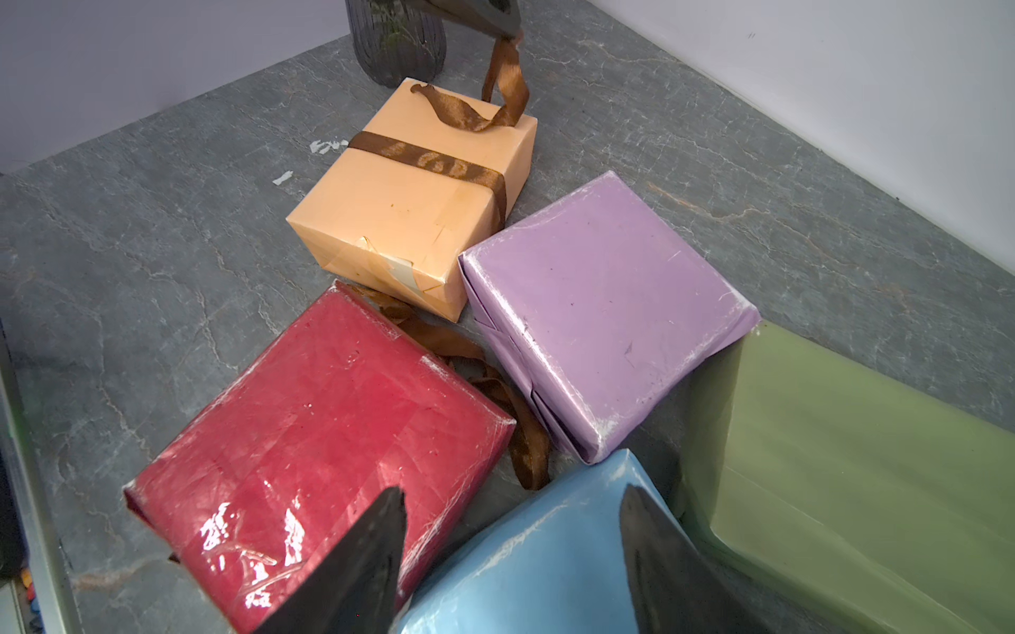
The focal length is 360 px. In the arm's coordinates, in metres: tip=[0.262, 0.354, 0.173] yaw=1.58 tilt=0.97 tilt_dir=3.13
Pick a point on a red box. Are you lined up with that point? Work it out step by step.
Red box: at (319, 434)
Spot straight below the gripper: (504, 514)
Gap right in the picture ≈ -0.096 m
Gap up in the picture ≈ 0.032 m
Picture right, in the arm's axes = (cos(yaw), sin(yaw)) = (cos(1.58), sin(1.58)) = (-0.009, 1.000)
Picture up, in the arm's axes = (-sin(yaw), cos(yaw)) = (-1.000, -0.009)
Move = gap right * picture right + gap up * picture up = -0.096 * (-0.009, 1.000) + 0.032 * (-1.000, -0.009) = (-0.031, -0.096) m
New position = tip + move = (0.262, 0.354) + (-0.031, -0.096) = (0.231, 0.258) m
Length of the move = sqrt((-0.031)^2 + (-0.096)^2) = 0.101 m
Lined up (within 0.02 m)? 0.101 >= 0.02, so no
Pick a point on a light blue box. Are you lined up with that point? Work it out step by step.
Light blue box: at (548, 565)
Spot straight below the gripper: (504, 514)
Gap right in the picture ≈ 0.020 m
Gap up in the picture ≈ -0.019 m
Picture right, in the arm's axes = (cos(yaw), sin(yaw)) = (cos(1.58), sin(1.58)) = (-0.009, 1.000)
Picture up, in the arm's axes = (-sin(yaw), cos(yaw)) = (-1.000, -0.009)
Move = gap right * picture right + gap up * picture up = 0.020 * (-0.009, 1.000) + (-0.019) * (-1.000, -0.009) = (0.019, 0.020) m
New position = tip + move = (0.262, 0.354) + (0.019, 0.020) = (0.281, 0.374) m
Length of the move = sqrt(0.019^2 + 0.020^2) = 0.028 m
Lined up (within 0.02 m)? 0.028 >= 0.02, so no
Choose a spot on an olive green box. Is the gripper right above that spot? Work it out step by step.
Olive green box: at (856, 465)
Spot straight below the gripper: (504, 514)
Gap right in the picture ≈ 0.195 m
Gap up in the picture ≈ 0.023 m
Picture right, in the arm's axes = (cos(yaw), sin(yaw)) = (cos(1.58), sin(1.58)) = (-0.009, 1.000)
Picture up, in the arm's axes = (-sin(yaw), cos(yaw)) = (-1.000, -0.009)
Move = gap right * picture right + gap up * picture up = 0.195 * (-0.009, 1.000) + 0.023 * (-1.000, -0.009) = (-0.025, 0.195) m
New position = tip + move = (0.262, 0.354) + (-0.025, 0.195) = (0.237, 0.549) m
Length of the move = sqrt((-0.025)^2 + 0.195^2) = 0.197 m
Lined up (within 0.02 m)? 0.197 >= 0.02, so no
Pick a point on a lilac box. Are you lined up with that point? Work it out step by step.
Lilac box: at (598, 307)
Spot straight below the gripper: (504, 514)
Gap right in the picture ≈ 0.054 m
Gap up in the picture ≈ 0.102 m
Picture right, in the arm's axes = (cos(yaw), sin(yaw)) = (cos(1.58), sin(1.58)) = (-0.009, 1.000)
Picture up, in the arm's axes = (-sin(yaw), cos(yaw)) = (-1.000, -0.009)
Move = gap right * picture right + gap up * picture up = 0.054 * (-0.009, 1.000) + 0.102 * (-1.000, -0.009) = (-0.102, 0.053) m
New position = tip + move = (0.262, 0.354) + (-0.102, 0.053) = (0.160, 0.407) m
Length of the move = sqrt((-0.102)^2 + 0.053^2) = 0.115 m
Lined up (within 0.02 m)? 0.115 >= 0.02, so no
